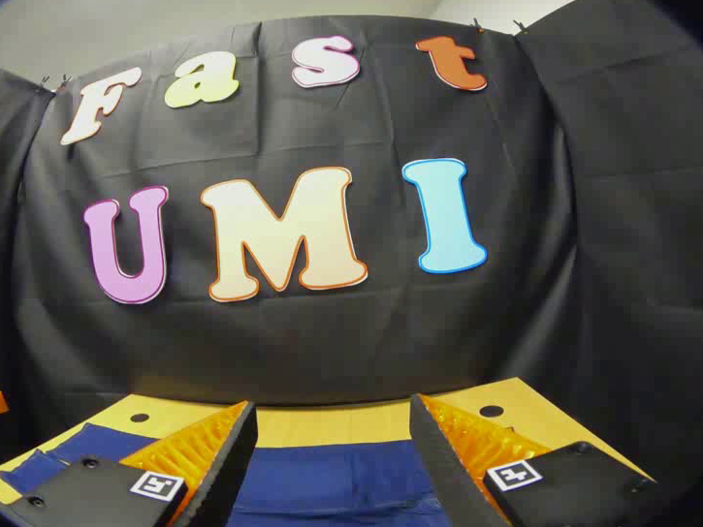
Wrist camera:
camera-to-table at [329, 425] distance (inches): 23
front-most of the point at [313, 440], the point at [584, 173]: point at [313, 440]
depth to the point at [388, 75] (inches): 31
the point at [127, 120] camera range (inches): 29
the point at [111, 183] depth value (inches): 27
